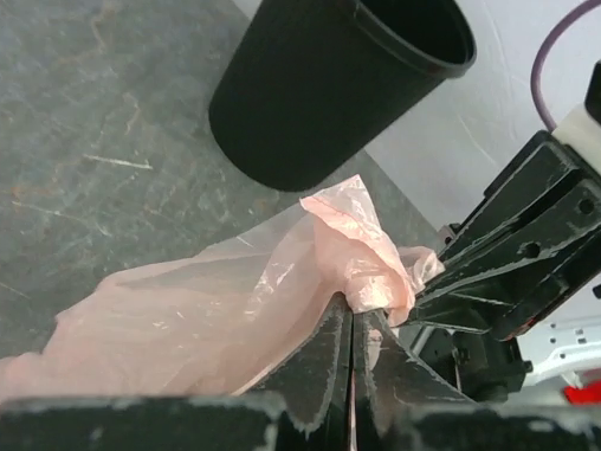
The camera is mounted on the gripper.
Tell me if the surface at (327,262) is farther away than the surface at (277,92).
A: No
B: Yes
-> A
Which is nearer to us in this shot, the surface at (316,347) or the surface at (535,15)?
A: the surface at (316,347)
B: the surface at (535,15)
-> A
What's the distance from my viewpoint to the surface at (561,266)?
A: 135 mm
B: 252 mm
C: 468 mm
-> B
